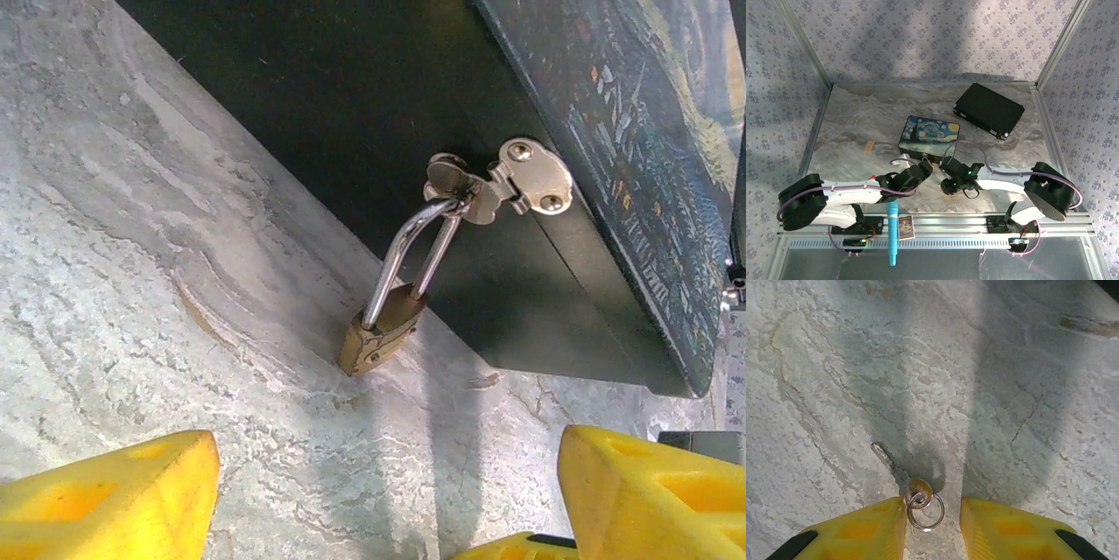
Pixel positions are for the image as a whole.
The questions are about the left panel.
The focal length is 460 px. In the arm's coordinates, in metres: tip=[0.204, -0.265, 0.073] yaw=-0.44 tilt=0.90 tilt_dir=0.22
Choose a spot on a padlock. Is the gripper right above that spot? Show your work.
Padlock: pixel (379, 334)
Spot straight below the gripper: (245, 407)
Error right in the image ≈ 0.031 m
Error up in the image ≈ 0.021 m
Image right, in the arm's axes = (cos(yaw), sin(yaw)) = (cos(-0.44), sin(-0.44)) = (0.905, -0.426)
Image up, in the arm's axes = (-sin(yaw), cos(yaw)) = (0.426, 0.905)
Move = error right × image right + error up × image up = 0.031 × (0.905, -0.426) + 0.021 × (0.426, 0.905) = (0.037, 0.006) m
New position = tip + move = (0.204, -0.265) + (0.037, 0.006) = (0.241, -0.259) m
Distance to move = √(0.037² + 0.006²) = 0.037 m
Lined up (within 0.02 m)? 0.037 ≥ 0.02, so no
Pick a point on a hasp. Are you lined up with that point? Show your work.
Hasp: pixel (513, 187)
Spot straight below the gripper: (245, 407)
Error right in the image ≈ 0.028 m
Error up in the image ≈ 0.056 m
Image right, in the arm's axes = (cos(yaw), sin(yaw)) = (cos(-0.44), sin(-0.44)) = (0.905, -0.426)
Image up, in the arm's axes = (-sin(yaw), cos(yaw)) = (0.426, 0.905)
Move = error right × image right + error up × image up = 0.028 × (0.905, -0.426) + 0.056 × (0.426, 0.905) = (0.049, 0.039) m
New position = tip + move = (0.204, -0.265) + (0.049, 0.039) = (0.253, -0.226) m
Distance to move = √(0.049² + 0.039²) = 0.063 m
Lined up (within 0.02 m)? 0.063 ≥ 0.02, so no
